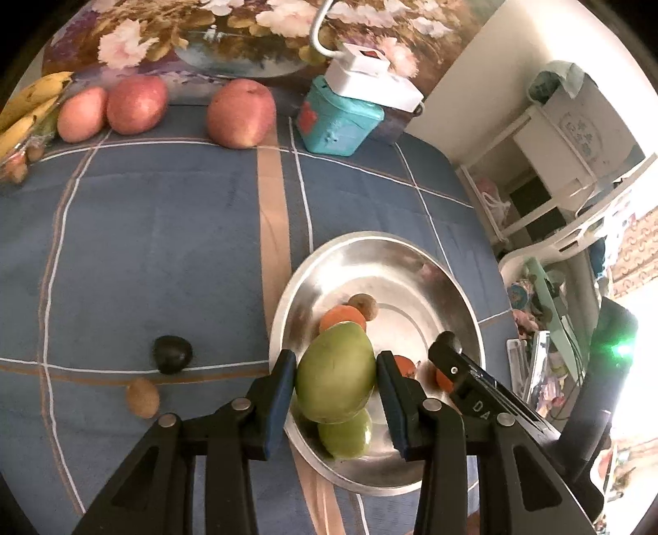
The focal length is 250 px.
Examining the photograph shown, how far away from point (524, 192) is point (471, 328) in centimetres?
69.9

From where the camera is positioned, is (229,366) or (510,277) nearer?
(229,366)

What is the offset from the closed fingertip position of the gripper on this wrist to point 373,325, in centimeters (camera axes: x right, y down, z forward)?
(3.8, 0.0, 10.1)

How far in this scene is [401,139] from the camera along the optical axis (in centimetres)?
41.1

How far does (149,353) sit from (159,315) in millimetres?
29

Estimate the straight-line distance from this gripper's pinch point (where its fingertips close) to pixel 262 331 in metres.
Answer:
0.073

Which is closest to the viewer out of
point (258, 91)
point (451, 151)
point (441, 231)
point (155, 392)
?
point (155, 392)

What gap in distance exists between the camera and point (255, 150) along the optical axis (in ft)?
0.773

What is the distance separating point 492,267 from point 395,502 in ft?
1.335

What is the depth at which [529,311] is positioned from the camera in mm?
402

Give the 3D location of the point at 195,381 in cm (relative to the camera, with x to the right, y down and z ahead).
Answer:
(-9.4, 6.4, 14.6)

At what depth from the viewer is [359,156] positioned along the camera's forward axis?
319 millimetres

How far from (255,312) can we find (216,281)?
39 mm

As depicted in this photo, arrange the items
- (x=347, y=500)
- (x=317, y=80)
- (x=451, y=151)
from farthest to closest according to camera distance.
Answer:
1. (x=451, y=151)
2. (x=317, y=80)
3. (x=347, y=500)

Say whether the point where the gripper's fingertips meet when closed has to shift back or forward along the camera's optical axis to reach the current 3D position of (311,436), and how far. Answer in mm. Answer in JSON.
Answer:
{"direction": "forward", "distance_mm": 23}

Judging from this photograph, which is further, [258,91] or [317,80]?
[317,80]

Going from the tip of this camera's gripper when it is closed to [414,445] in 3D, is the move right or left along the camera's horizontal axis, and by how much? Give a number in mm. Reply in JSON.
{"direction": "right", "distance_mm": 24}

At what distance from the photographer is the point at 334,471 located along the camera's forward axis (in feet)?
0.447

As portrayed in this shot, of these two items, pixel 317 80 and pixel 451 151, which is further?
pixel 451 151

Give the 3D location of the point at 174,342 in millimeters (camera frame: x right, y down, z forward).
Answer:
(-101, 34, 135)

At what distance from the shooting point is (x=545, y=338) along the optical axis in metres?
0.300

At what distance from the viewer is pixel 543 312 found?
0.375m

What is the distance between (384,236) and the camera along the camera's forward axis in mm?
231

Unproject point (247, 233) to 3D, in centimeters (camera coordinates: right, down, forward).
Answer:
(-7.1, -4.6, 19.8)

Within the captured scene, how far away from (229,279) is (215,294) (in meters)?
0.016

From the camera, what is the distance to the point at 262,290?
7.52 inches

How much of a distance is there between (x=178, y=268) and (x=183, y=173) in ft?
0.326
